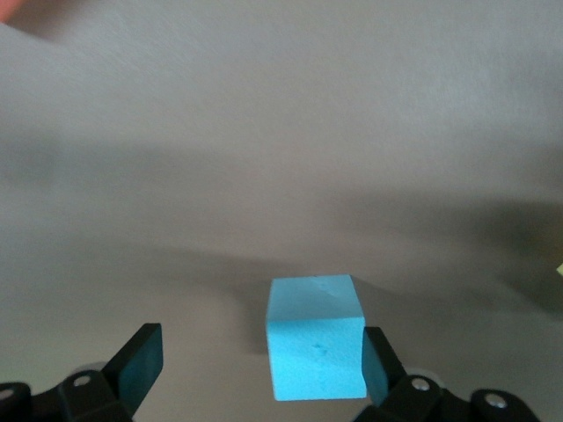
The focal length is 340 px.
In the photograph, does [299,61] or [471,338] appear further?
[471,338]

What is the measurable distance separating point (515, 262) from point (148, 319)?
0.288 m

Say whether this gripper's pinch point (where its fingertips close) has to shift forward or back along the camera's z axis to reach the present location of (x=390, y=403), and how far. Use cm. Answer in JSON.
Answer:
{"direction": "back", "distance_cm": 7.0}

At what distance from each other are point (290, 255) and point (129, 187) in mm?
128

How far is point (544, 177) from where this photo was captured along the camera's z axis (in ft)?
0.765

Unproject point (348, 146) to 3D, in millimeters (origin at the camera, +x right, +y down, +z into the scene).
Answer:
(44, -47, 234)

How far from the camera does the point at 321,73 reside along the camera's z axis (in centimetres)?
22.2

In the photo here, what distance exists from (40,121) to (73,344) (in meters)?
0.182

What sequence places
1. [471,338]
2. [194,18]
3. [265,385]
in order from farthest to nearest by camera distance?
1. [265,385]
2. [471,338]
3. [194,18]

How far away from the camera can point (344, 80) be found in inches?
8.77

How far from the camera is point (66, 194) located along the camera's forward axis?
0.828 ft

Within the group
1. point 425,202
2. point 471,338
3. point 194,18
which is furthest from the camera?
point 471,338

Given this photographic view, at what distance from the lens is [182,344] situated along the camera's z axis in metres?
0.282

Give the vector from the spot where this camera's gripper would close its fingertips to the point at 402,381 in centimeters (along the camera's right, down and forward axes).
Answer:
(4.8, -0.9, -5.7)

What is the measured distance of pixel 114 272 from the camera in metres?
0.267

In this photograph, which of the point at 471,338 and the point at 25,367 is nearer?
the point at 471,338

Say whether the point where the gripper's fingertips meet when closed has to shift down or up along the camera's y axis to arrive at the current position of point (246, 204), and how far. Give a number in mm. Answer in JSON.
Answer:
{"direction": "up", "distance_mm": 70}

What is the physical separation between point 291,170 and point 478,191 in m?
0.132

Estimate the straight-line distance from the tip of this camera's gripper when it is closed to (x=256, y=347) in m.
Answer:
0.125

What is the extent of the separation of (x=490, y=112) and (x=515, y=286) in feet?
0.430

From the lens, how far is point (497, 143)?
0.229 meters

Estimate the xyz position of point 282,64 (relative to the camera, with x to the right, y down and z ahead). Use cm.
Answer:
(-0.1, -9.8, 22.2)

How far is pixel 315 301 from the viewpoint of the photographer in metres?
0.222

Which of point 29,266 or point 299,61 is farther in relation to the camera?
point 29,266

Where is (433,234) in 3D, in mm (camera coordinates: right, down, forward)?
(108, 14, 247)

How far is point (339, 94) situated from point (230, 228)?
121mm

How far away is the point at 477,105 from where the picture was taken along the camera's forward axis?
0.223 m
